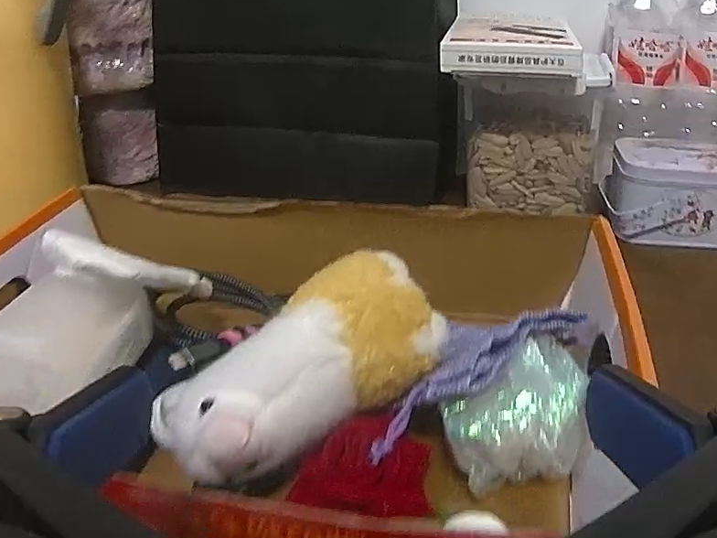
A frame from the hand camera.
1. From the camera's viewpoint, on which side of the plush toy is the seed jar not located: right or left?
Left.
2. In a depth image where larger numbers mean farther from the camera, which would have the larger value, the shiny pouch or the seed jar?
The seed jar.
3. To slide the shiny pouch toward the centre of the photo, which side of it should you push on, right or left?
Right.
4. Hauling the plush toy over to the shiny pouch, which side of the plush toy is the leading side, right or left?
Right.
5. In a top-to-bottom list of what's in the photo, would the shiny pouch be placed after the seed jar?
Yes.
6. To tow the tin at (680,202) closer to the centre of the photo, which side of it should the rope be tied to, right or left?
Left.
